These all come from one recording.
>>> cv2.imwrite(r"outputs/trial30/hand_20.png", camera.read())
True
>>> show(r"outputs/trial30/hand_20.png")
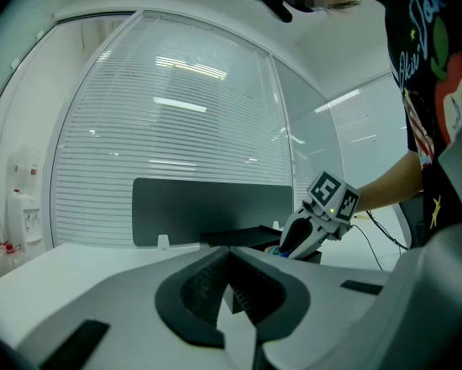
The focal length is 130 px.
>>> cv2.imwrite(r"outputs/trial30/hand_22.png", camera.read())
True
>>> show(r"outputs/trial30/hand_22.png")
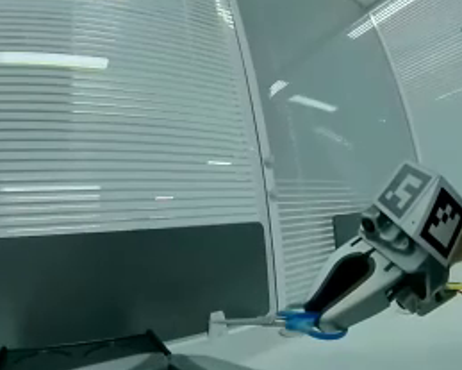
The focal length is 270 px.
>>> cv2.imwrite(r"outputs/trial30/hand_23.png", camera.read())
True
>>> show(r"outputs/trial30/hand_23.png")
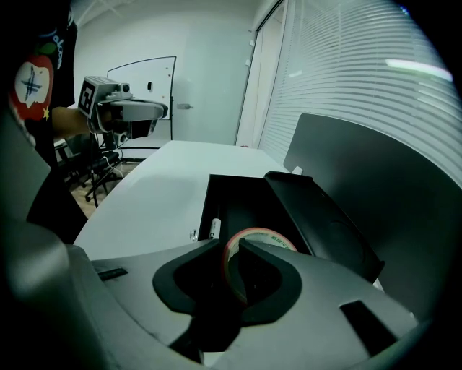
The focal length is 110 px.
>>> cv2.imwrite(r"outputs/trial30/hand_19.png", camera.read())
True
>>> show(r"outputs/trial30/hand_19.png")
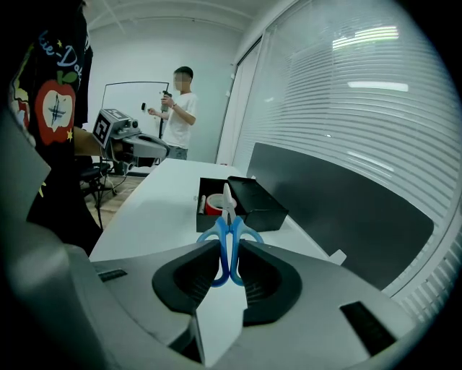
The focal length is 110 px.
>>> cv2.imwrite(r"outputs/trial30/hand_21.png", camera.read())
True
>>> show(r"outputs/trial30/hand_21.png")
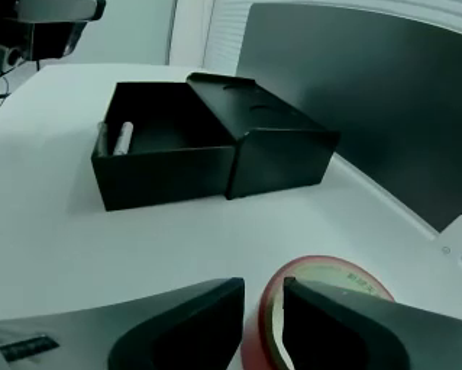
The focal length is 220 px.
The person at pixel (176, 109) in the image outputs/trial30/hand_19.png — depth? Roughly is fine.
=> 32 inches
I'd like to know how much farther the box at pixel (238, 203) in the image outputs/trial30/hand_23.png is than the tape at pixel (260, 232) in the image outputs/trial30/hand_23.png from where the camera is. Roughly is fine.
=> 4 inches
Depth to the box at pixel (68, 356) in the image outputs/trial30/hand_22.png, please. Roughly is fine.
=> 11 inches
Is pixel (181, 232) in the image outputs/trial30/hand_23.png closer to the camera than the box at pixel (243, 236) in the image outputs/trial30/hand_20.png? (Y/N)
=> Y
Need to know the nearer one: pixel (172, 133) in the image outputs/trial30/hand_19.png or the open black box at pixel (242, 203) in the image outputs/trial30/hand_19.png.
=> The open black box at pixel (242, 203) in the image outputs/trial30/hand_19.png
